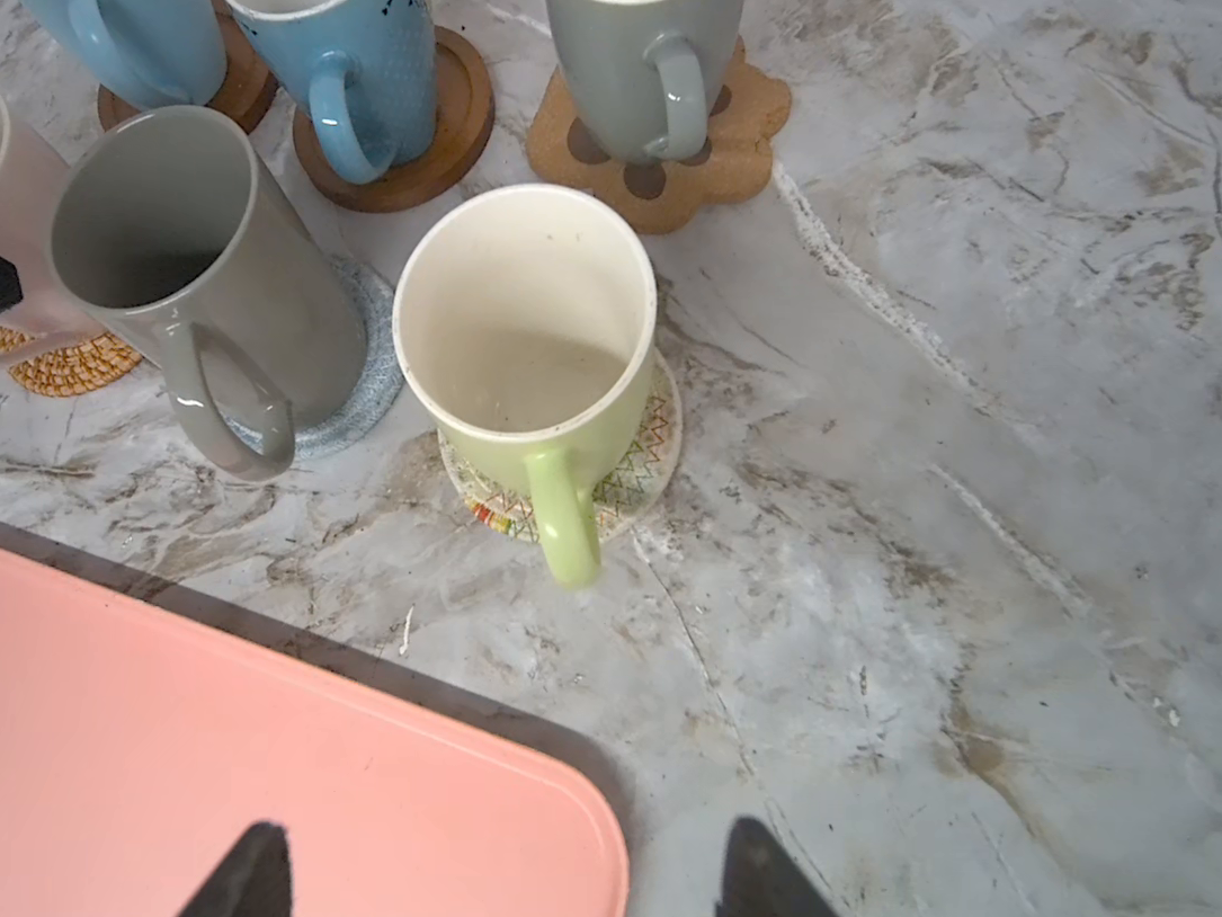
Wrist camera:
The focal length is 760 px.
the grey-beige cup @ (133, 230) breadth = 7.0 cm
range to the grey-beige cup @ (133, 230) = 29.7 cm
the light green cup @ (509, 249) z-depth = 27.0 cm
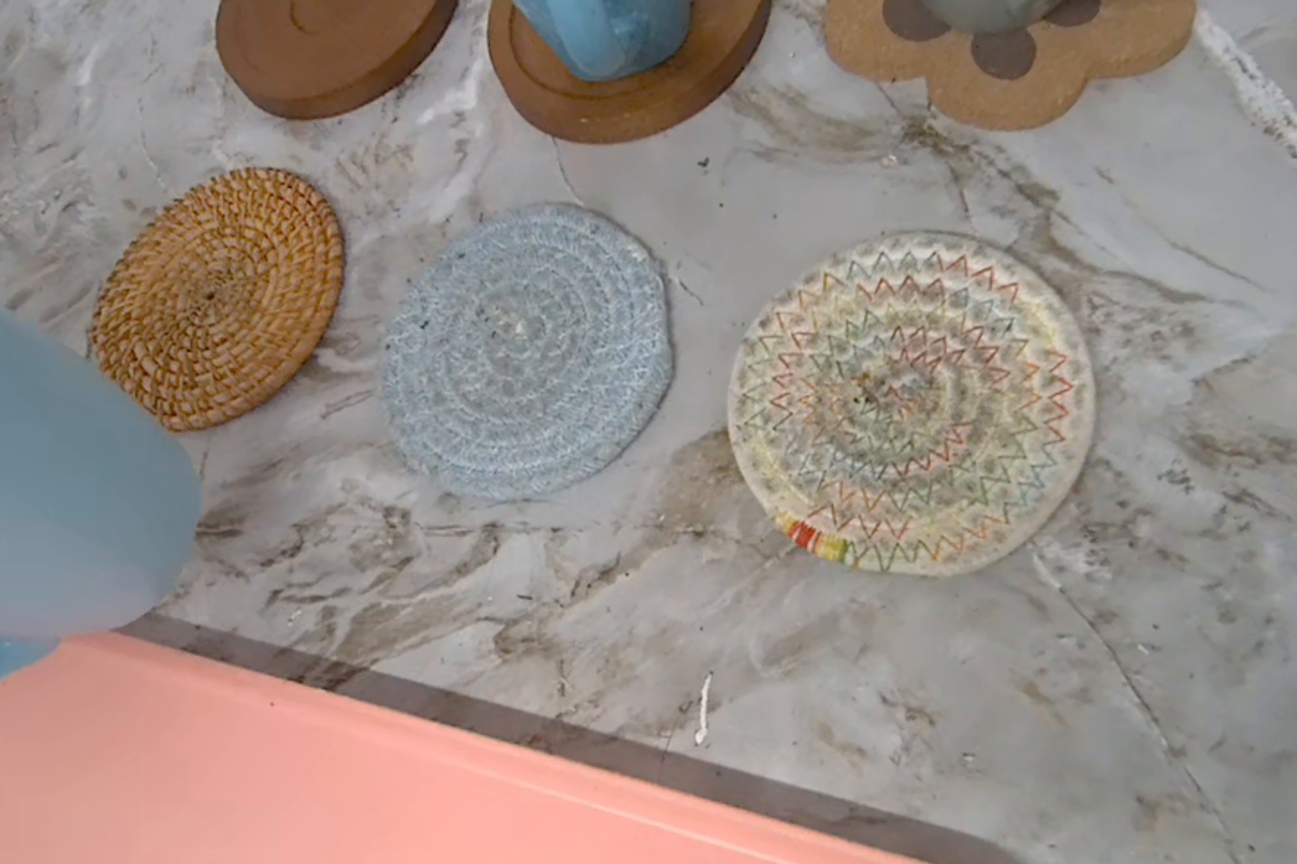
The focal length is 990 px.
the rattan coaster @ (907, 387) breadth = 10.3 cm
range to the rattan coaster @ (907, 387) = 29.5 cm
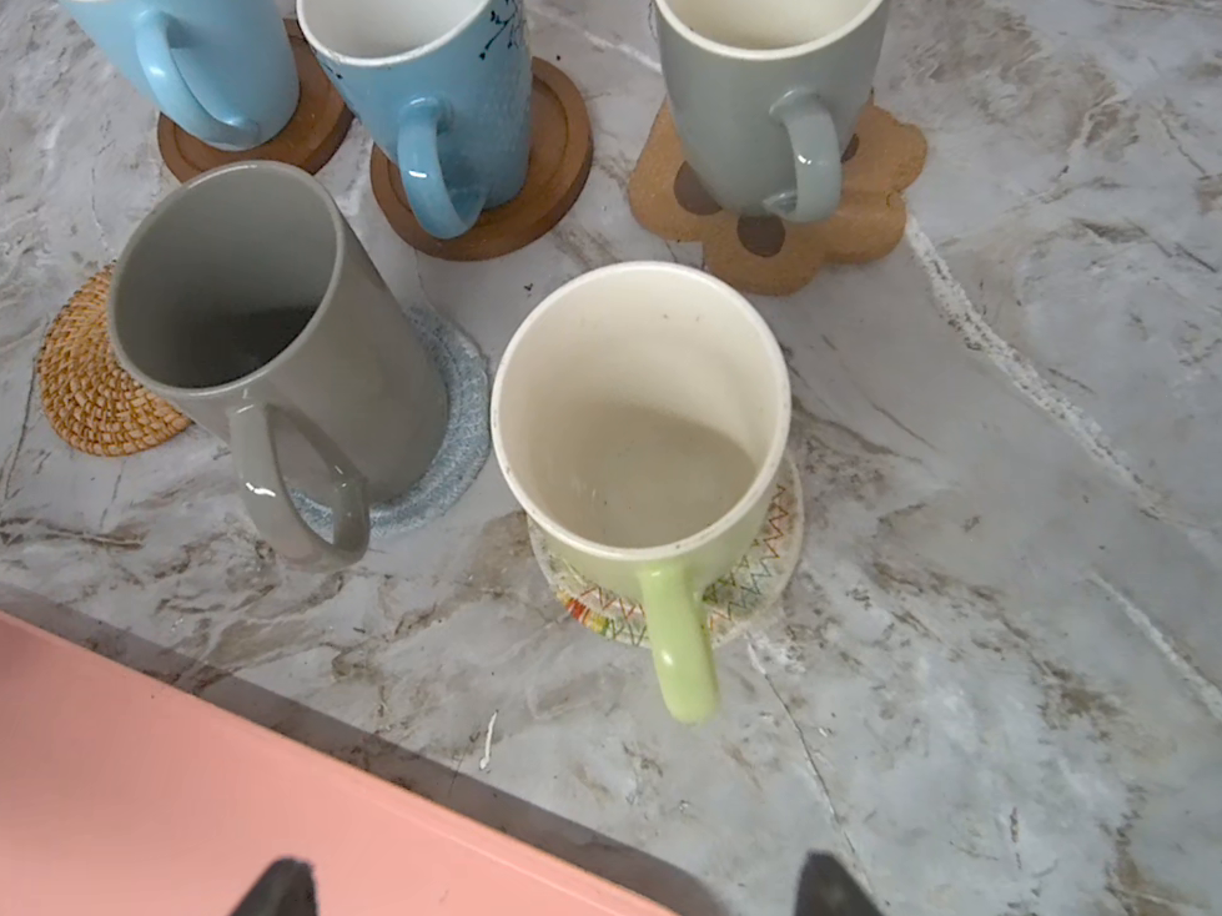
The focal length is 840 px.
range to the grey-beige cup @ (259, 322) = 32.8 cm
